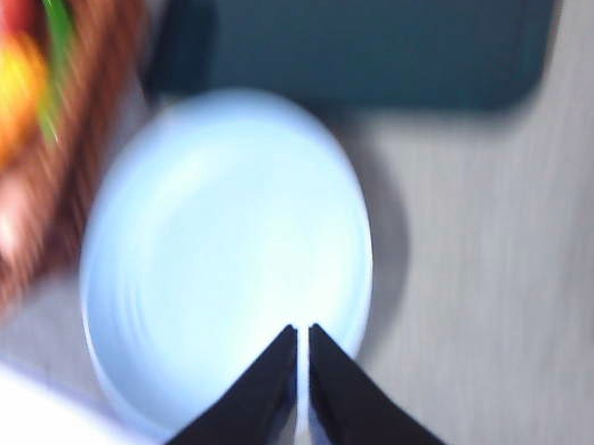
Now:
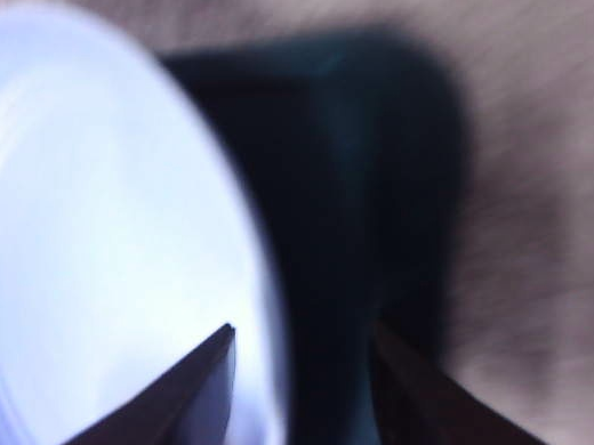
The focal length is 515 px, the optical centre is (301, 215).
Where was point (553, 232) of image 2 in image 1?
out of view
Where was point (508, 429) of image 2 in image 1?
on the gripper
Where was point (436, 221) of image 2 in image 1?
out of view
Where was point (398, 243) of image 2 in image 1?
out of view
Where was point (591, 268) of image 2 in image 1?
out of view
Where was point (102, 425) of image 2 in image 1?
on the gripper
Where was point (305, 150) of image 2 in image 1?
out of view
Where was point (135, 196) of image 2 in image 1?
out of view
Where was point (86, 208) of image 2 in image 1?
out of view
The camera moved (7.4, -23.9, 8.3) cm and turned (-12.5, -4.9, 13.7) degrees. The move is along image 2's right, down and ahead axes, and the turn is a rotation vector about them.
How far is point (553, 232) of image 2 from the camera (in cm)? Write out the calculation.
In image 1: out of view, so can't triangulate
Depth by eye ≈ 10.7 cm
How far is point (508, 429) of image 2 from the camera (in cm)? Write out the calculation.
In image 1: it moves with the camera, so can't triangulate
Depth by eye ≈ 7.8 cm
